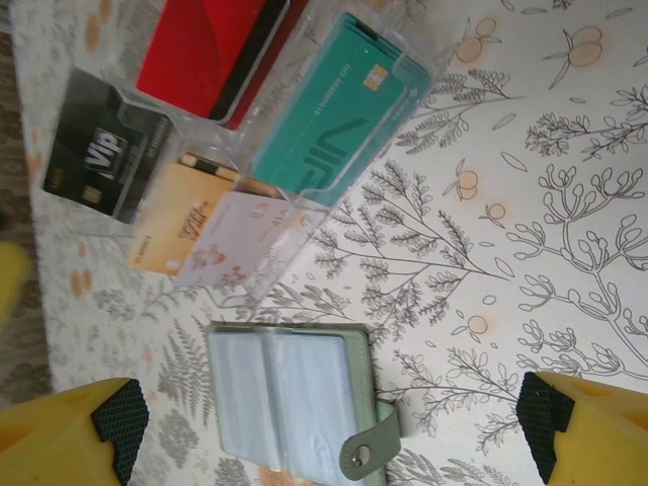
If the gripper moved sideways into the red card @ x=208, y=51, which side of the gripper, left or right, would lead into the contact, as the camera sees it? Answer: Left
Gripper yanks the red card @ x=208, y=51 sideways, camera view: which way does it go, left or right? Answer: Right
